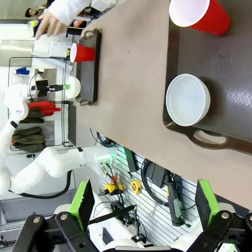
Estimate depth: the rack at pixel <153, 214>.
about 84.2cm
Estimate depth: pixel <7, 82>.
about 337.3cm
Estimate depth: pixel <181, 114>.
about 44.0cm
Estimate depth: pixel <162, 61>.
about 52.3cm
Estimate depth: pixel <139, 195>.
about 92.7cm
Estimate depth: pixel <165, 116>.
about 49.5cm
